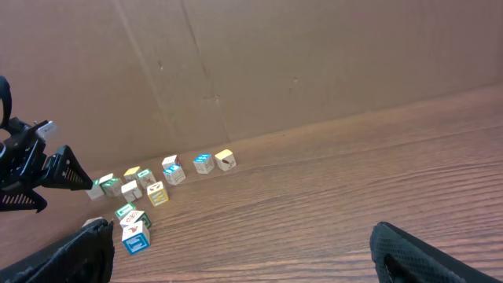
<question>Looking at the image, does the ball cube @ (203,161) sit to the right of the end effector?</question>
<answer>No</answer>
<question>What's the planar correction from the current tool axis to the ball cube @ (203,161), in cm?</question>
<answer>9.8 cm to the left; 18.7 cm down.</answer>
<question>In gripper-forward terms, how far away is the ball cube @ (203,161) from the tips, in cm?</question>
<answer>Approx. 38.9 cm.</answer>
